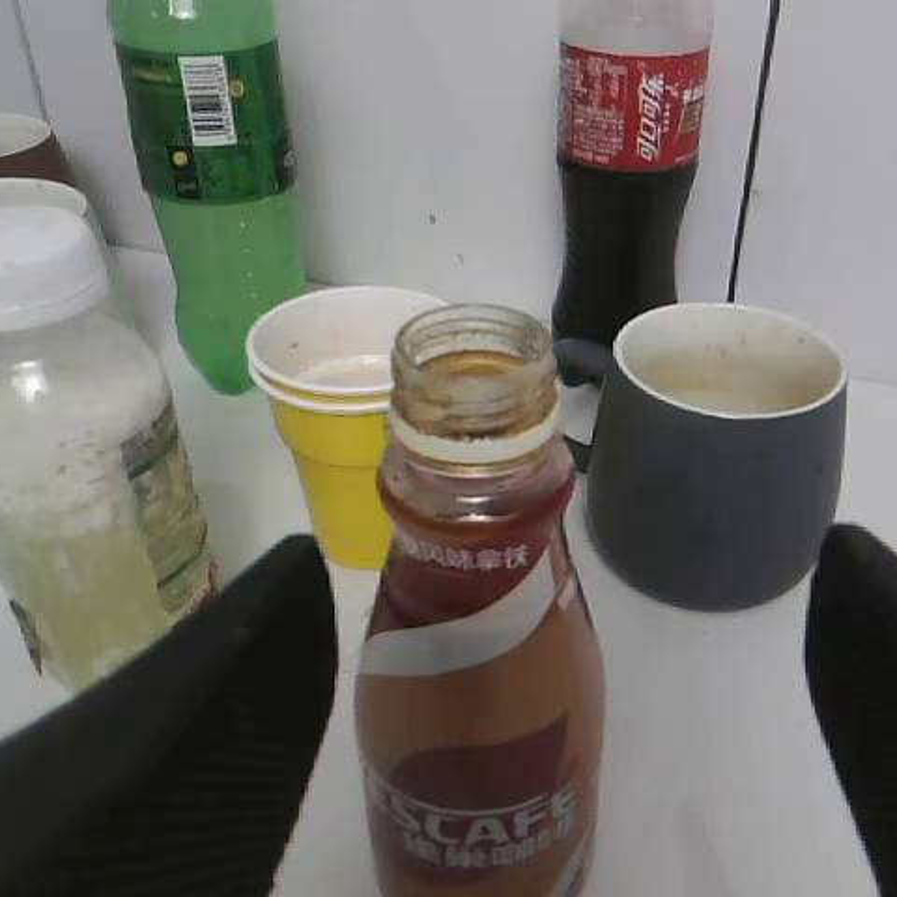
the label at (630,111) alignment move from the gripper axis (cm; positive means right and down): (2.5, -3.4)
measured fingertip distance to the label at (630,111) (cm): 26.9
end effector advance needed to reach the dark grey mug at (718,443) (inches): 5.8
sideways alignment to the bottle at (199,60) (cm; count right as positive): -13.2
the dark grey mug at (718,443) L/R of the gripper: right
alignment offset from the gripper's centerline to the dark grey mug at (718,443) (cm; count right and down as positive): (4.5, 4.9)
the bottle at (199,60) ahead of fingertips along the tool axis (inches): 10.3
